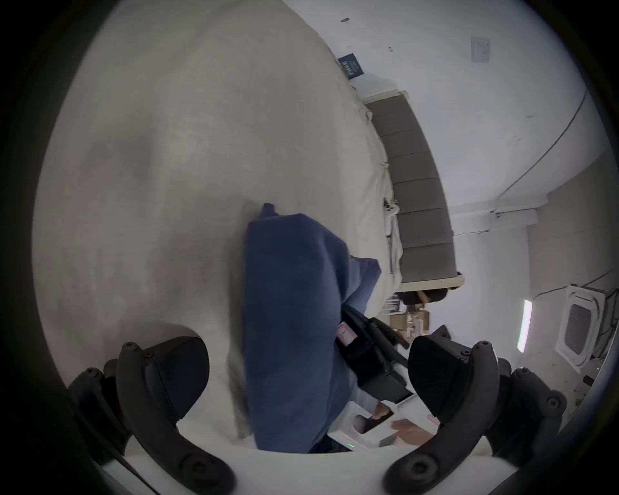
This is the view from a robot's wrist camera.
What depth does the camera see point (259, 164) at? ~129 mm.
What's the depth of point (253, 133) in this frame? ~124 mm.
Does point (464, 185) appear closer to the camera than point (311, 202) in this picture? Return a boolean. False
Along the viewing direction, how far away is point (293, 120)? ~179 mm.
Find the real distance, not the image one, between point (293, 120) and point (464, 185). ~3534 mm.
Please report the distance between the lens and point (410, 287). ~770 mm.
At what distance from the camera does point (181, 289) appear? ~73 mm.
